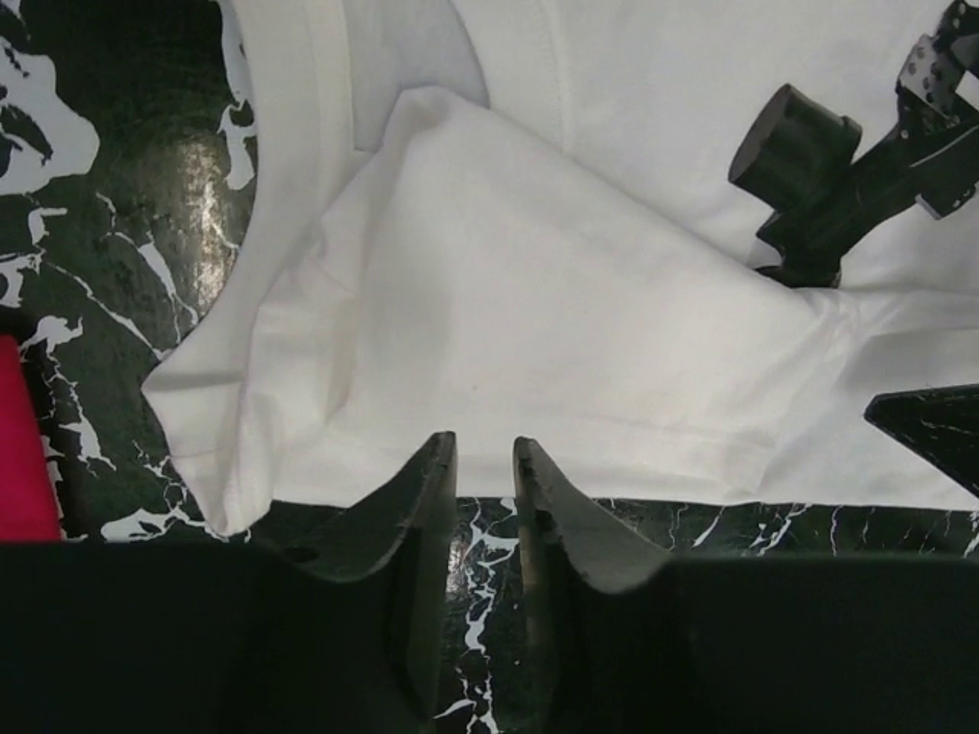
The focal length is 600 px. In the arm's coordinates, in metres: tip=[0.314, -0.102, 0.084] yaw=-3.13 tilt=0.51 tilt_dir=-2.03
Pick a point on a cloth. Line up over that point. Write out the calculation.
Cloth: at (28, 508)
Spot straight below the gripper: (443, 361)
Gap right in the image ≈ -0.135 m
Gap up in the image ≈ -0.040 m
Image right, in the arm's axes = (cos(yaw), sin(yaw)) = (cos(-3.13), sin(-3.13)) = (-1.000, -0.012)
Image up, in the arm's axes = (-sin(yaw), cos(yaw)) = (0.012, -1.000)
Move = gap right × image right + gap up × image up = -0.135 × (-1.000, -0.012) + (-0.040) × (0.012, -1.000) = (0.135, 0.042) m
New position = tip + move = (0.314, -0.102) + (0.135, 0.042) = (0.449, -0.060) m
Distance to move = √(0.135² + 0.042²) = 0.141 m
Lined up already (within 0.02 m)? 0.141 ≥ 0.02, so no
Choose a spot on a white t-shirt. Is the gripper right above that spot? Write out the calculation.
White t-shirt: at (531, 276)
Spot straight below the gripper: (443, 361)
Gap right in the image ≈ 0.032 m
Gap up in the image ≈ 0.027 m
Image right, in the arm's axes = (cos(yaw), sin(yaw)) = (cos(-3.13), sin(-3.13)) = (-1.000, -0.012)
Image up, in the arm's axes = (-sin(yaw), cos(yaw)) = (0.012, -1.000)
Move = gap right × image right + gap up × image up = 0.032 × (-1.000, -0.012) + 0.027 × (0.012, -1.000) = (-0.032, -0.027) m
New position = tip + move = (0.314, -0.102) + (-0.032, -0.027) = (0.282, -0.129) m
Distance to move = √((-0.032)² + (-0.027)²) = 0.042 m
Lined up (within 0.02 m)? 0.042 ≥ 0.02, so no
